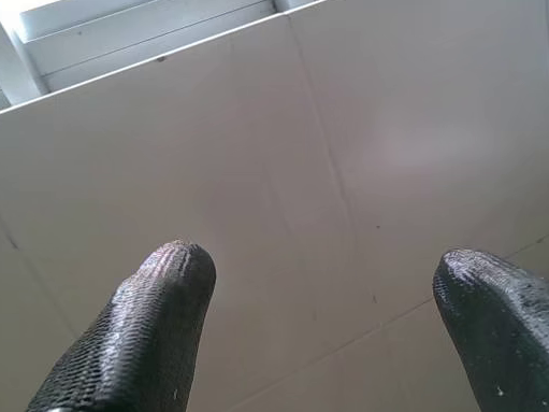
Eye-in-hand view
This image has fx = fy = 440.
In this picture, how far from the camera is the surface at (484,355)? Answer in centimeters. 7.8
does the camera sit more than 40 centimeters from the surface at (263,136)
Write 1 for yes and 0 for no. 0
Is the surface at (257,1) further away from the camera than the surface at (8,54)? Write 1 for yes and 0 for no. 1
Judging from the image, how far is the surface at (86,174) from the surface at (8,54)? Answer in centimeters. 9.1
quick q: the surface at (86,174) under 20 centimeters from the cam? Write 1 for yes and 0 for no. 0
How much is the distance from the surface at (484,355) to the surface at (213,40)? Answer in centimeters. 21.7
